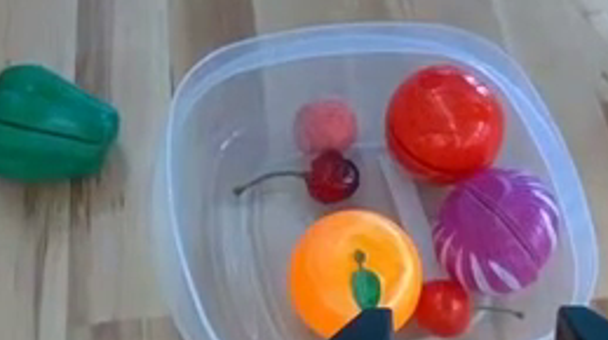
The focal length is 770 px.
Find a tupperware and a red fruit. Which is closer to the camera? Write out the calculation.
Tupperware: at (212, 137), depth ≈ 35.8 cm
Red fruit: at (447, 120), depth ≈ 31.8 cm
Depths: 31.8 < 35.8
Answer: red fruit
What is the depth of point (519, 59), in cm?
42.0
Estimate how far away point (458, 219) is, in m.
0.31
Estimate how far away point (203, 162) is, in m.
0.35
